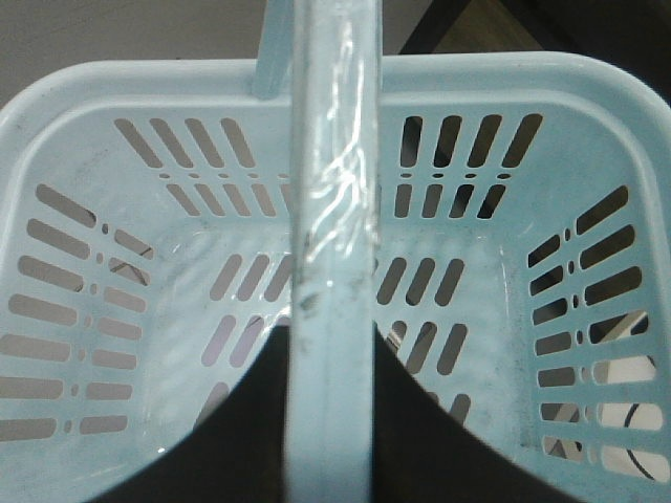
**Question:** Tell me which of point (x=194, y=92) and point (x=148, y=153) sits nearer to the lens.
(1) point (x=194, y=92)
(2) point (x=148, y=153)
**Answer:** (1) point (x=194, y=92)

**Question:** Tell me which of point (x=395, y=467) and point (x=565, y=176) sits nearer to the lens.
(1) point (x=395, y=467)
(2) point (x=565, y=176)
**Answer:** (1) point (x=395, y=467)

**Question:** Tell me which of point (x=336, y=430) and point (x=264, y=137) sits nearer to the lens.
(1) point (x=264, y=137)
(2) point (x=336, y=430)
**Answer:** (2) point (x=336, y=430)

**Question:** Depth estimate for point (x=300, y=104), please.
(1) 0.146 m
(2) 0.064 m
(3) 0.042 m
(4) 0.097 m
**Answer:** (4) 0.097 m

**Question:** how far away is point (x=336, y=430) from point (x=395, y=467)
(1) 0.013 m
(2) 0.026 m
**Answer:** (1) 0.013 m

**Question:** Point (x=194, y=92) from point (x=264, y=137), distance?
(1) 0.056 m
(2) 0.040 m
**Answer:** (2) 0.040 m

